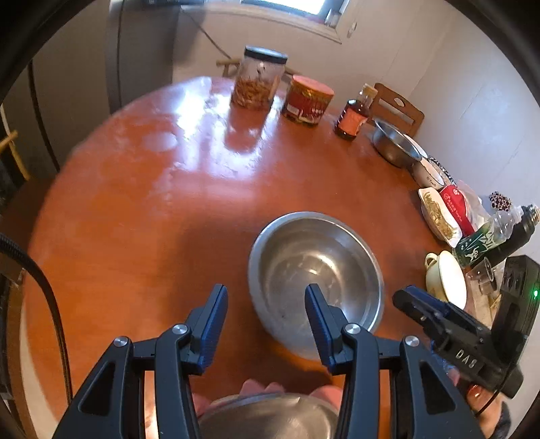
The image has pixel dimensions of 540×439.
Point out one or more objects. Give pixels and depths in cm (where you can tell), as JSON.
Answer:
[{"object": "stacked steel plate", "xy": [270, 419]}, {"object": "counter", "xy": [152, 203], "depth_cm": 21.6}]

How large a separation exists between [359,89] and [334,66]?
0.234 metres

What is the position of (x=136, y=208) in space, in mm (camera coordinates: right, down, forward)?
(-154, -32, 206)

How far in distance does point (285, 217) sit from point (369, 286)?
0.389 feet

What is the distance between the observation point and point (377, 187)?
1.221 ft

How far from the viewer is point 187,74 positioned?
0.888 metres

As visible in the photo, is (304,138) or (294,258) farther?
(304,138)

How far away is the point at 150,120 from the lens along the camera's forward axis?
11.53 inches

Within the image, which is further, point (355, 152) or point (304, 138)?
point (355, 152)

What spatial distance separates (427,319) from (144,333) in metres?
0.245

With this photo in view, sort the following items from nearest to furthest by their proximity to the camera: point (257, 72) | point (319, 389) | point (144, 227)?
point (319, 389), point (144, 227), point (257, 72)

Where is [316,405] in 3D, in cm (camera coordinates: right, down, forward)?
(3.6, 12.8, 11.5)

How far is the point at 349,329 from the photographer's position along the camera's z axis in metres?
0.077

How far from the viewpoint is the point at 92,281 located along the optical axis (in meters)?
0.151

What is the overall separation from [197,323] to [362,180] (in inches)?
15.11

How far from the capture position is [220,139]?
306 mm

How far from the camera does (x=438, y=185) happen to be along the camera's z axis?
0.412m

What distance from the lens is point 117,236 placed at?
18.3cm
